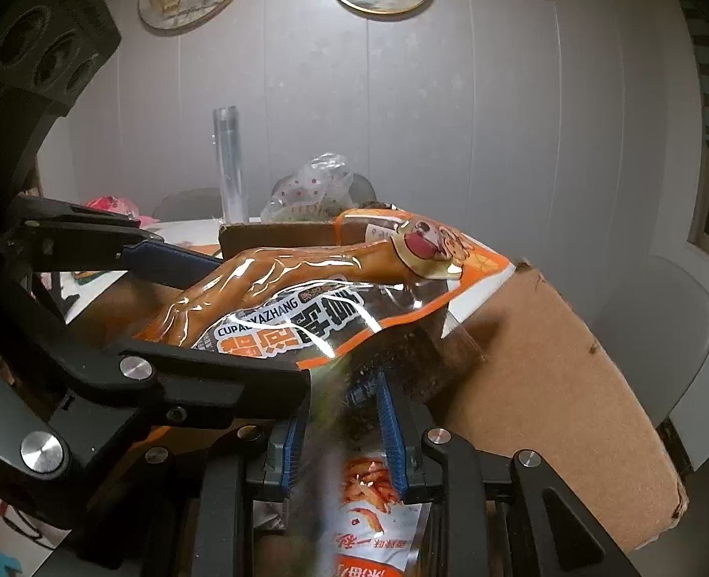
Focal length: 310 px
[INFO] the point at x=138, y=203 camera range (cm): 121.2
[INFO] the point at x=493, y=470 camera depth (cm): 6.7
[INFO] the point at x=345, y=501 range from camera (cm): 13.7
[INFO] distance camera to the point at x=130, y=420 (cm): 4.3
